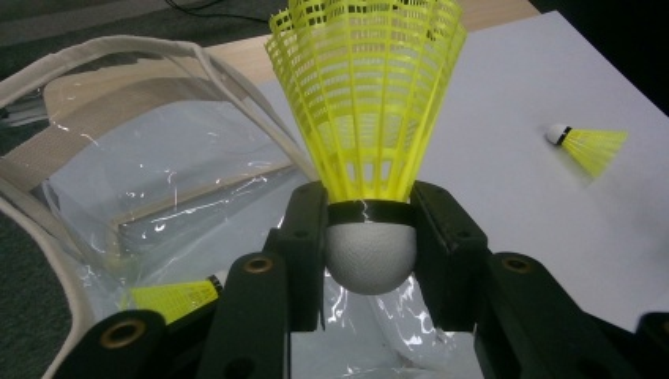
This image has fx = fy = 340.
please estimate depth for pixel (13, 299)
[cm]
I'd estimate 89.9cm.
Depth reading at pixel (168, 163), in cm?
Around 36.3cm.
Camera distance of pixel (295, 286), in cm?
Looks like 7.6cm.
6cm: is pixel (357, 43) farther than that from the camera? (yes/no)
yes
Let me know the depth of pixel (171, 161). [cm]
About 36.5cm from the camera.
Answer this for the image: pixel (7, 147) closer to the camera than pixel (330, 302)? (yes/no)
yes
